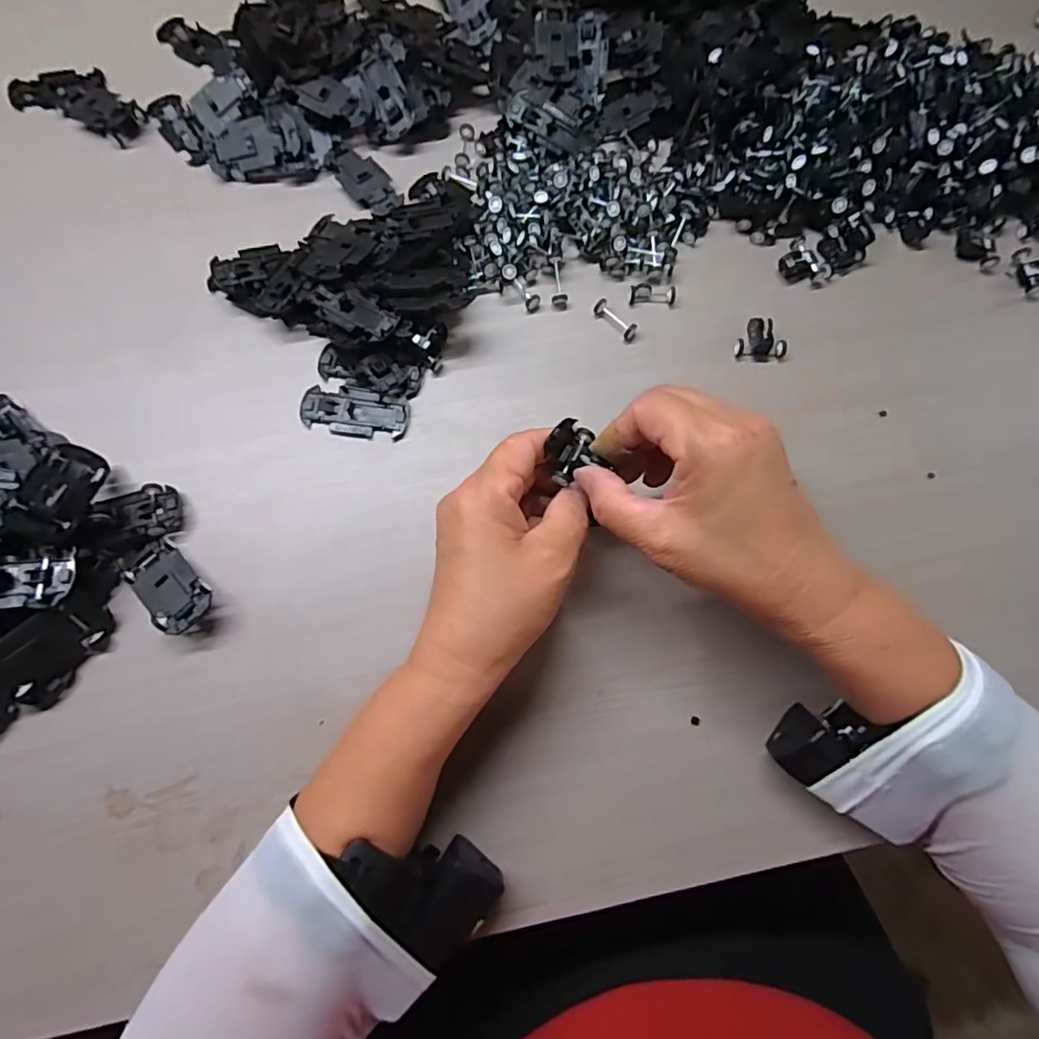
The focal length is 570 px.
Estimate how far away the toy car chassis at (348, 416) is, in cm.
35.0
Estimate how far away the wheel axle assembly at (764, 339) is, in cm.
36.8
